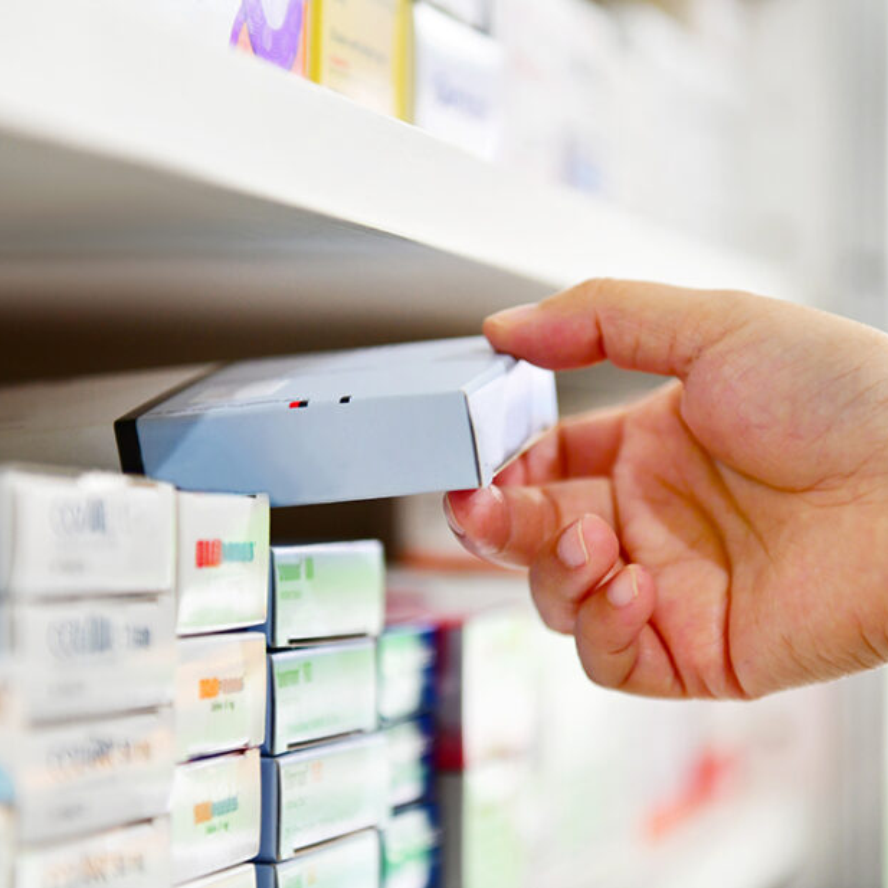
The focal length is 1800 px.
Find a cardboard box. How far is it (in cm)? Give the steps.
Location: (94, 775)
Edges: (16, 805), (173, 744)
Size in the image = √((173 − 16)² + (805 − 744)²) = 168 px
Actual size ≈ 5.0 cm
Distance = focal length × actual size ÷ size in the image = 1800 × 5.0 ÷ 168 = 53.6 cm
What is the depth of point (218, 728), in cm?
59.9
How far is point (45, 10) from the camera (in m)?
0.50
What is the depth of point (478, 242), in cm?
68.4
